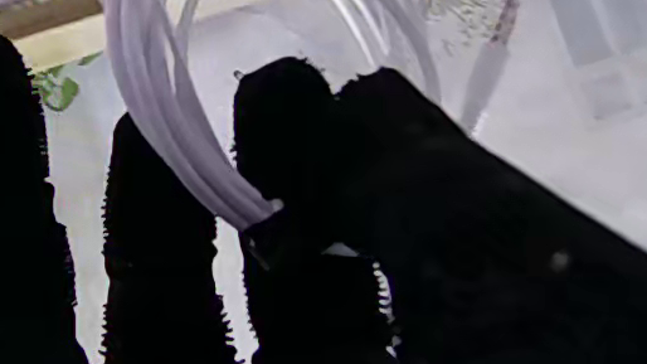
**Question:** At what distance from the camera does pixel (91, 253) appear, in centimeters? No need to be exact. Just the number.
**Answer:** 64

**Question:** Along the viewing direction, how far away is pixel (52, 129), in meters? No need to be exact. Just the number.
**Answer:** 0.62

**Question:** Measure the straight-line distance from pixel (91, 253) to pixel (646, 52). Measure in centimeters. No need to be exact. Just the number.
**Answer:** 54

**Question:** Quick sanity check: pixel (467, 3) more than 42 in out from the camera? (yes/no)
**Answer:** no

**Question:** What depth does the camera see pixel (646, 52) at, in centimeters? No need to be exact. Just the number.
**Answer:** 67

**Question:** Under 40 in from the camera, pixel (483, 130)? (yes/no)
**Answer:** yes

